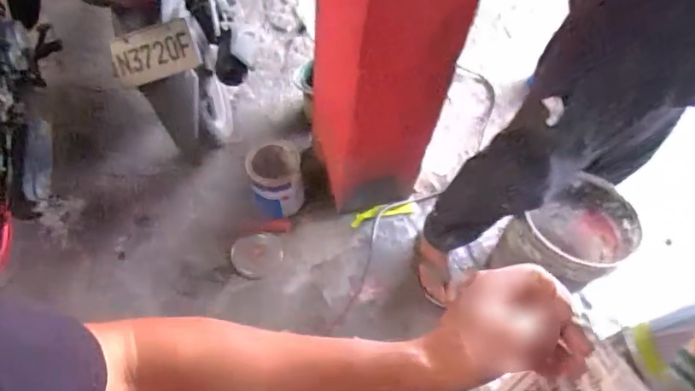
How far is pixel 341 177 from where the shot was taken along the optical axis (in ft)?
5.55

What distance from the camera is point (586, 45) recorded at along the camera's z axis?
1.02 meters

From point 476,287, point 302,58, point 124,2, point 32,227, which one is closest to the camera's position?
point 476,287

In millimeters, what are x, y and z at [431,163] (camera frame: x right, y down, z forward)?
(268, -108, 1705)

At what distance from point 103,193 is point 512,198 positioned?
1.28 metres

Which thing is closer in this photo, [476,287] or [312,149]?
[476,287]

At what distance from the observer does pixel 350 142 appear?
163.7 cm

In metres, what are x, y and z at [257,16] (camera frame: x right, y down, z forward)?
(-0.343, -0.672, 1.821)

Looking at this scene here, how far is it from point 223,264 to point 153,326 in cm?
109.2

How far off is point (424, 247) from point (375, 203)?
0.756 feet

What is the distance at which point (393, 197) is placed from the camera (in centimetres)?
162.7

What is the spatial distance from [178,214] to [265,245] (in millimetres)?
315

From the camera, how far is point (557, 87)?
1.08 metres

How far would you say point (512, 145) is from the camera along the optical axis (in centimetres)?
118.9

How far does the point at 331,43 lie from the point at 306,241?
1.963ft

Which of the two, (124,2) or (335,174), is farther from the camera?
(335,174)

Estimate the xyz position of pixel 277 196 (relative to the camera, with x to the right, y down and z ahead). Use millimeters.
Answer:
(-222, 3, 1512)

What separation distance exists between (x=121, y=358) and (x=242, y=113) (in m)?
1.50

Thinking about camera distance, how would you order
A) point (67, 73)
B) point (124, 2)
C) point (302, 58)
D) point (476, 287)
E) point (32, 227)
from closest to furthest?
point (476, 287) < point (124, 2) < point (32, 227) < point (67, 73) < point (302, 58)

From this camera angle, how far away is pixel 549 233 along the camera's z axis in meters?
1.58

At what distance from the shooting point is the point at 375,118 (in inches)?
61.22

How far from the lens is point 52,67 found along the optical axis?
1.62m

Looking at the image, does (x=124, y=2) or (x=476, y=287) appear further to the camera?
(x=124, y=2)
